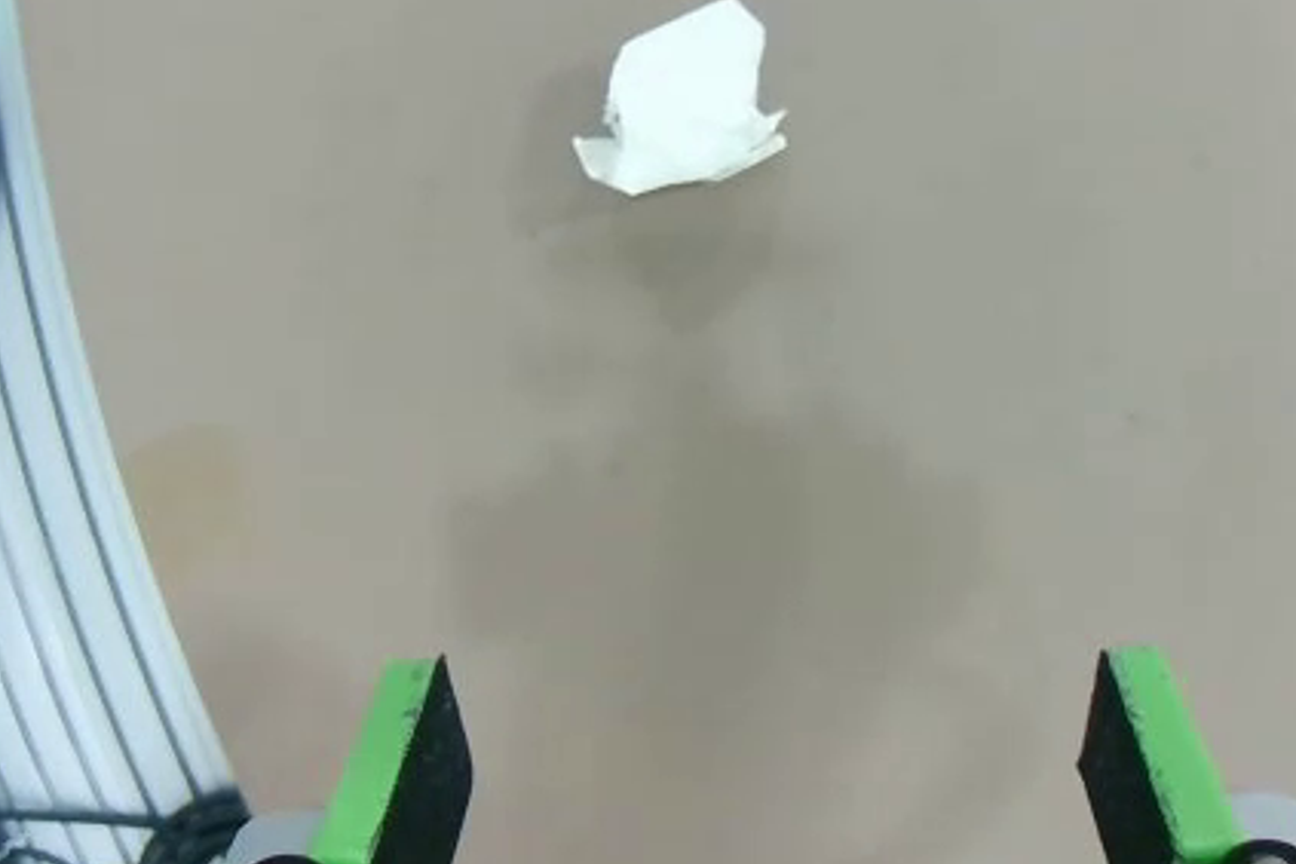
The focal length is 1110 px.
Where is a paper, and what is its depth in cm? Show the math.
Location: (684, 124)
Edge pixels: (576, 154), (758, 73)
Span in pixels = √((758 - 576)² + (154 - 73)²) = 199 px
Physical span ≈ 5.7 cm
Depth = focal length · physical span / span in pixels = 1110 · 5.7 / 199 = 31.8 cm
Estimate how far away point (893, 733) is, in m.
0.341
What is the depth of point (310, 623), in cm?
32.3
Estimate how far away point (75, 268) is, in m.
0.314
